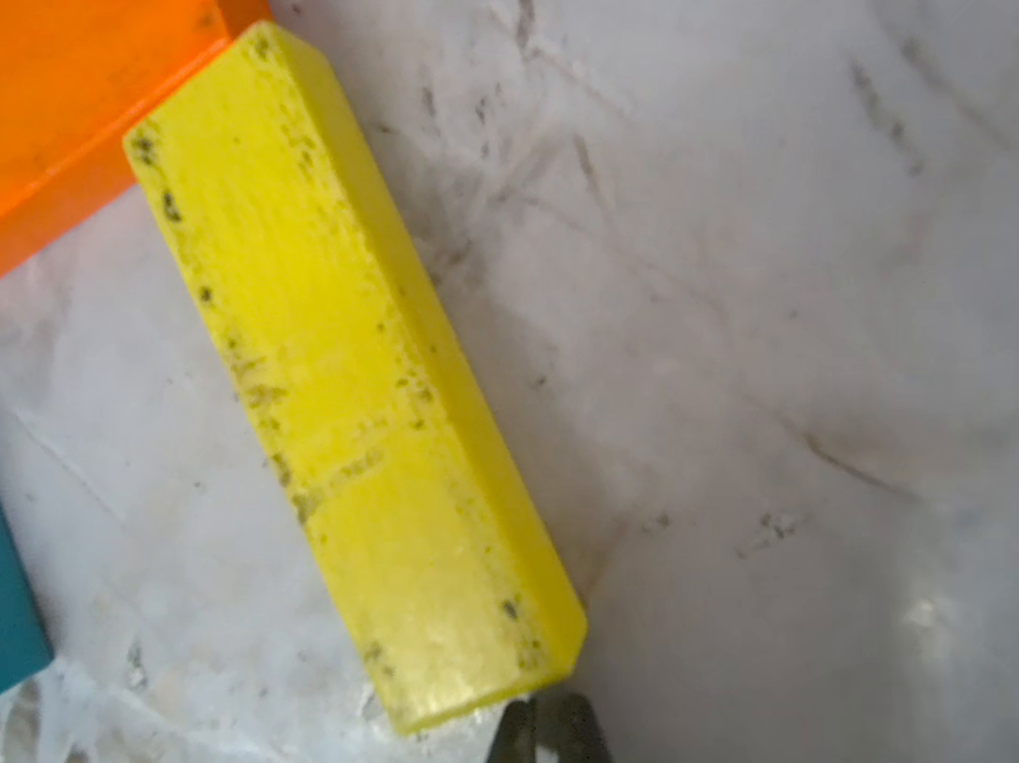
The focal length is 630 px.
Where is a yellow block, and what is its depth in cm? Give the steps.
Location: (259, 179)
Edge pixels: (208, 65), (501, 698)
Span in the image = sqrt((501 - 208)^2 + (698 - 65)^2) = 698 px
True span: about 8.7 cm
Depth = focal length * true span / span in the image = 630 * 8.7 / 698 = 7.9 cm
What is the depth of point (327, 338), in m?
0.084
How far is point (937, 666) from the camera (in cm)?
8.3
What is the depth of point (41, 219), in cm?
10.2
